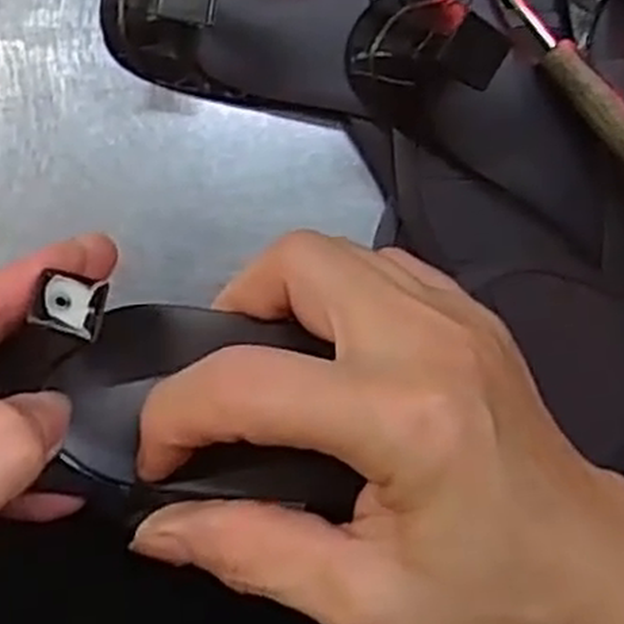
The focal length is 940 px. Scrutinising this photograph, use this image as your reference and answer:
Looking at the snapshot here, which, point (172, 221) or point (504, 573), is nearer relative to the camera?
point (504, 573)

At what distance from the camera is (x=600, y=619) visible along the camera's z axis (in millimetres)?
237

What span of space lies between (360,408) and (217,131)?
0.548 ft

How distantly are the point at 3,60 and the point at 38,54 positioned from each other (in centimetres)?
1.2

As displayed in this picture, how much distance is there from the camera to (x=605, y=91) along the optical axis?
324 mm

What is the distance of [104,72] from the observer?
1.132 feet

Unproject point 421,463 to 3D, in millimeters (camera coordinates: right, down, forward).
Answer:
(25, 34, 215)

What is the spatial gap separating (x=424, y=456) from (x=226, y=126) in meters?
0.18

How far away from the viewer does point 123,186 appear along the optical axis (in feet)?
1.13

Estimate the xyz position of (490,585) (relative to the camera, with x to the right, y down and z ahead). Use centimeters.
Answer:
(4.2, 6.3, 22.4)

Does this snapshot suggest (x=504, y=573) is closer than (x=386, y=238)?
Yes

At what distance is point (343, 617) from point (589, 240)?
0.18m

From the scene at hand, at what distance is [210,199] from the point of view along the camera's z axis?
349 millimetres

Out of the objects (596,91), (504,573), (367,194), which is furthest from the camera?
(367,194)

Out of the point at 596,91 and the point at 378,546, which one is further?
the point at 596,91

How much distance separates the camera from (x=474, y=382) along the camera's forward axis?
0.23 metres

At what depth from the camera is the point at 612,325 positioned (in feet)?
1.17

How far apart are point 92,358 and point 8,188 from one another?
114 millimetres

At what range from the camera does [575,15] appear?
1.137ft

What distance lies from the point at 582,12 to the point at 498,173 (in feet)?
0.23

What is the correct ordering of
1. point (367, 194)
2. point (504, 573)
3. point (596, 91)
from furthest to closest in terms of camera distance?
1. point (367, 194)
2. point (596, 91)
3. point (504, 573)

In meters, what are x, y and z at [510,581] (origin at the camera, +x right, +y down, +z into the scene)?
(0.047, 0.062, 0.226)

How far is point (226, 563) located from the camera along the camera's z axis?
0.24m
